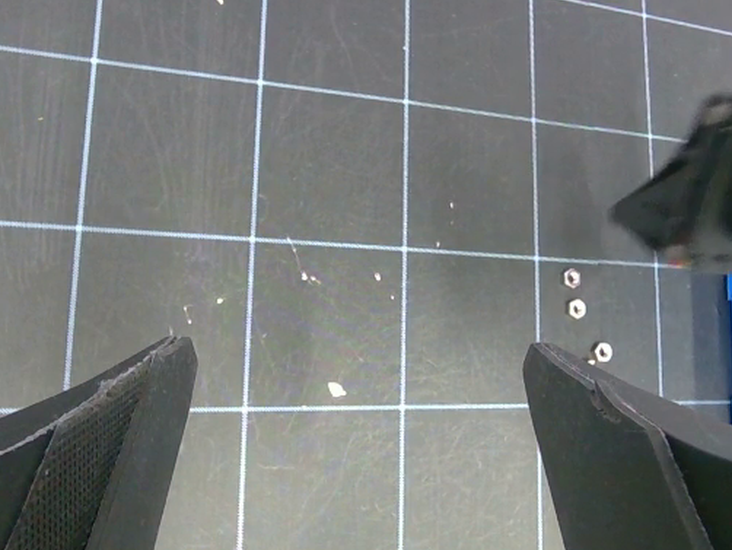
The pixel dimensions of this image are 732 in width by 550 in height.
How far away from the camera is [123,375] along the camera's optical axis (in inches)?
4.43

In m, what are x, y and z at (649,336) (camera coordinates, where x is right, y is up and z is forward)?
(0.222, -0.048, 0.443)

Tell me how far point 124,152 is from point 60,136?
3.8cm

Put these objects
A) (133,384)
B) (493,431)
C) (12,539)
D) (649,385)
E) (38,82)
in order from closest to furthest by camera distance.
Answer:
1. (12,539)
2. (133,384)
3. (38,82)
4. (493,431)
5. (649,385)

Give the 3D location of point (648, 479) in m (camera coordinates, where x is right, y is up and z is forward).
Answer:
(0.043, -0.031, 0.087)

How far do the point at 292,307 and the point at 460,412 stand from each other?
136 mm

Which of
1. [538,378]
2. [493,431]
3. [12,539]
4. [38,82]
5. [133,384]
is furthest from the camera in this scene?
[493,431]

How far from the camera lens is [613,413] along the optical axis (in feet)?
0.323

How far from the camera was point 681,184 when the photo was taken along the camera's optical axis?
335 mm

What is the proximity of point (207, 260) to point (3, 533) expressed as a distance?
0.300 m

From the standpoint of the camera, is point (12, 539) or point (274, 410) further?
point (274, 410)

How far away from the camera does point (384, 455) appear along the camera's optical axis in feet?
1.230

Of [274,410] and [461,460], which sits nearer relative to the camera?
[274,410]

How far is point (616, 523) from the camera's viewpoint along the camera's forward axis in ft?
0.319

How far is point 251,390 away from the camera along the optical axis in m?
0.358

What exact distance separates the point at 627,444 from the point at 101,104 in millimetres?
362

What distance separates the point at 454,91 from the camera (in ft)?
1.391

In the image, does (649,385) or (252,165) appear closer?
(252,165)

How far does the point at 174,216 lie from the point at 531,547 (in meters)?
0.329

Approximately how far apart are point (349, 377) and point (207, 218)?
13.7 centimetres

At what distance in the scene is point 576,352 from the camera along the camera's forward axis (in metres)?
0.424

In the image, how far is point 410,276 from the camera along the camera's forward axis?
1.300 ft

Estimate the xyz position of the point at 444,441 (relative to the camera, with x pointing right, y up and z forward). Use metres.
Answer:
(0.053, -0.113, 0.387)
